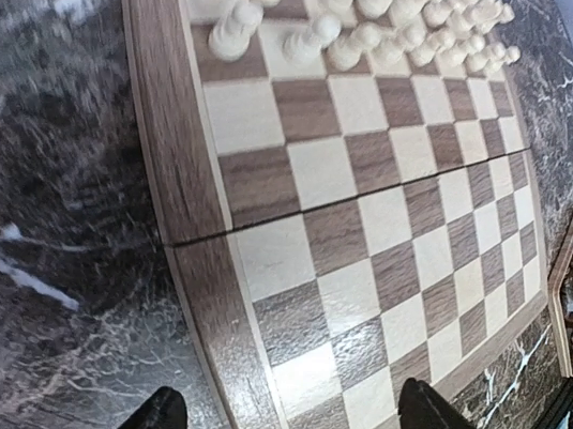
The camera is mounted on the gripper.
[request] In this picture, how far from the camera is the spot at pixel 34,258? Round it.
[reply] 0.13 meters
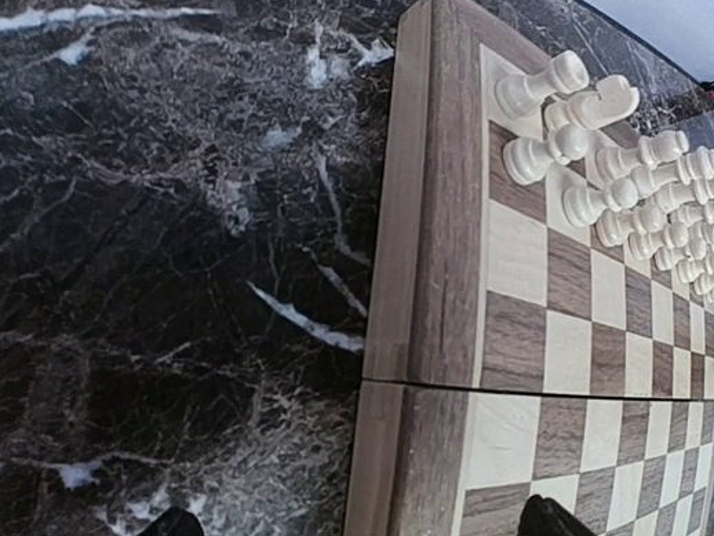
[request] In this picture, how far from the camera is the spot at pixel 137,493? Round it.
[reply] 0.10 meters
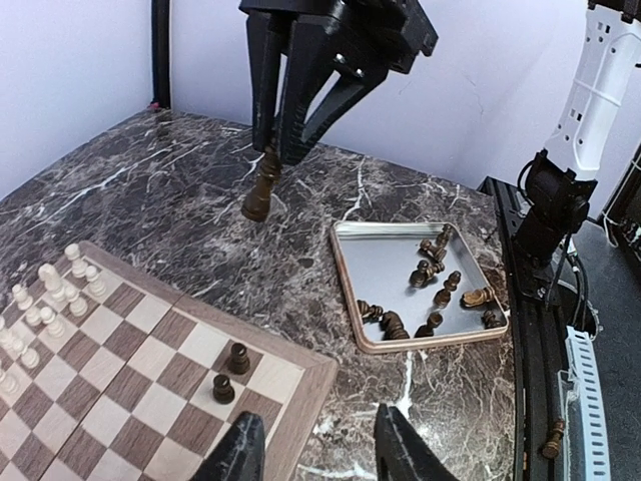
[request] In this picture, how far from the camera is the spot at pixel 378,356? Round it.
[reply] 0.29 meters
